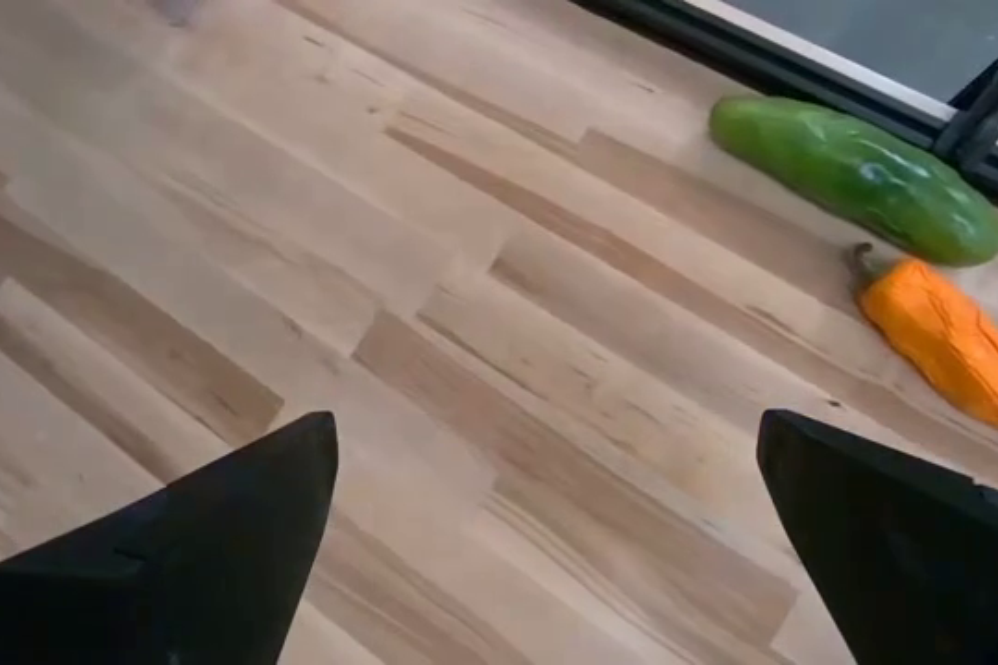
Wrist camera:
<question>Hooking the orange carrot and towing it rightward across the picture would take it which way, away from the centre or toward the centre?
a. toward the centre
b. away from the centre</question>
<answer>b.</answer>
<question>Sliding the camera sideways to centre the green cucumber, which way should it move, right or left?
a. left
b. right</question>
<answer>b.</answer>
